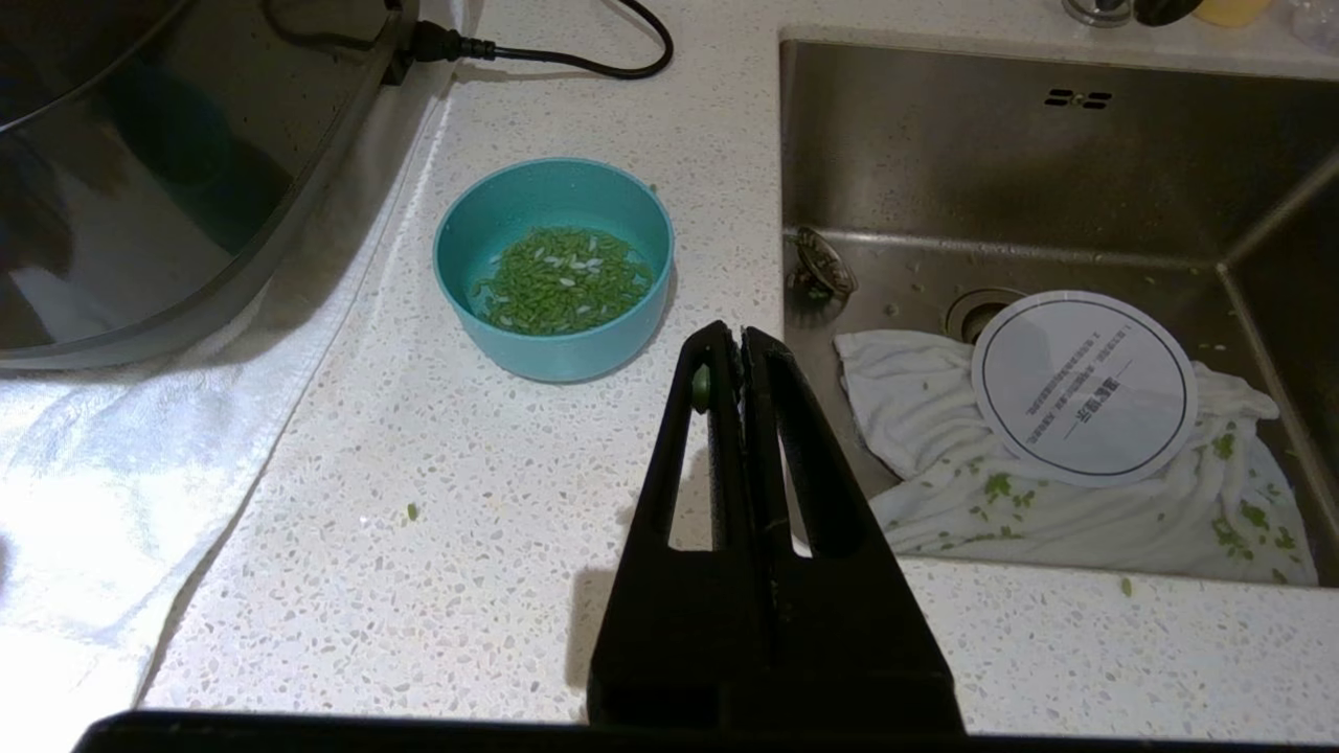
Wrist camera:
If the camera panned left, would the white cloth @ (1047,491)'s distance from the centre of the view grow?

Yes.

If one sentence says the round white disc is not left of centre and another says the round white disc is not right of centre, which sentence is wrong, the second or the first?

The second.

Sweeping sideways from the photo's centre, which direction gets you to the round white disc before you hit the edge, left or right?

Right.

